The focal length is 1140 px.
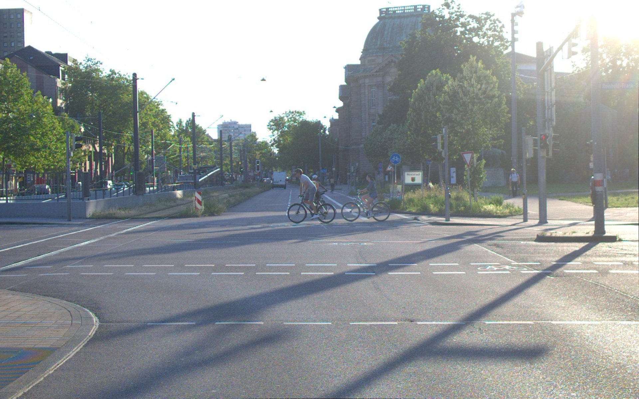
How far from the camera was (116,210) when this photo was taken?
45972mm

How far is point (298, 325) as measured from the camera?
467 inches

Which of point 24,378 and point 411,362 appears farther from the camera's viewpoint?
point 411,362

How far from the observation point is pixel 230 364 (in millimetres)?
9434

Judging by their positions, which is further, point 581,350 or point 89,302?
point 89,302

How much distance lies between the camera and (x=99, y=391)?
27.1ft

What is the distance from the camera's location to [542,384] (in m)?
8.44

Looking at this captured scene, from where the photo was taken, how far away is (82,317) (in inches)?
487

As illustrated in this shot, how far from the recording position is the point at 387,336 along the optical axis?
11.1 meters

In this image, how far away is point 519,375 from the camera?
896 centimetres

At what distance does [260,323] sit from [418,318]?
1758 mm

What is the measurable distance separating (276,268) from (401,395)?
11.4 metres

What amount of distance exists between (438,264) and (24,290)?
7.53 meters

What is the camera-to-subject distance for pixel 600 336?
1123cm

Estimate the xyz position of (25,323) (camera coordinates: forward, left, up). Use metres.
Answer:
(11.92, 3.06, -1.32)

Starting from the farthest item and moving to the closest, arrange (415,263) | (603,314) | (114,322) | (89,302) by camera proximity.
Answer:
(415,263), (89,302), (603,314), (114,322)

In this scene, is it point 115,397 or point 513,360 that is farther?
point 513,360

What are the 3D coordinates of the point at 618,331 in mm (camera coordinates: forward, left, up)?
(11503, -3035, -1365)

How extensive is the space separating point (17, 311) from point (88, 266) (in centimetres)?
711

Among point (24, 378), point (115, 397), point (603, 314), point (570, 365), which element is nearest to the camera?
point (115, 397)

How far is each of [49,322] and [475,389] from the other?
5.44m

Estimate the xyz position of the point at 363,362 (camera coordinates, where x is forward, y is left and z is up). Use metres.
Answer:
(9.54, -0.39, -1.39)

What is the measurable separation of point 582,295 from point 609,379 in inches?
246
